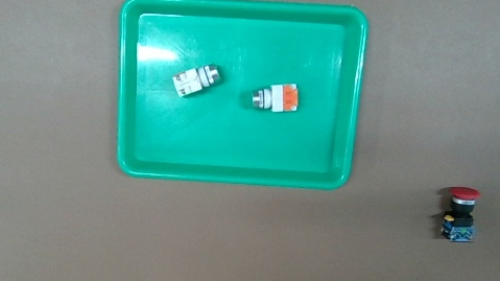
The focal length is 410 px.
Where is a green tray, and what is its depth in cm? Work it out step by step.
Location: (207, 135)
Endpoints: (120, 84), (358, 98)
Size in the image = sqrt((358 - 120)^2 + (98 - 84)^2) = 238 px
Physical size ≈ 33.4 cm
Distance from the camera = focal length * physical size / size in the image = 410 * 33.4 / 238 = 57.5 cm
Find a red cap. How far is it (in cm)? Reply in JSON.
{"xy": [461, 192], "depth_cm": 58.5}
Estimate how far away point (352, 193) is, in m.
0.614
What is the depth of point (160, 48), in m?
0.577
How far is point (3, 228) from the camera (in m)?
0.638
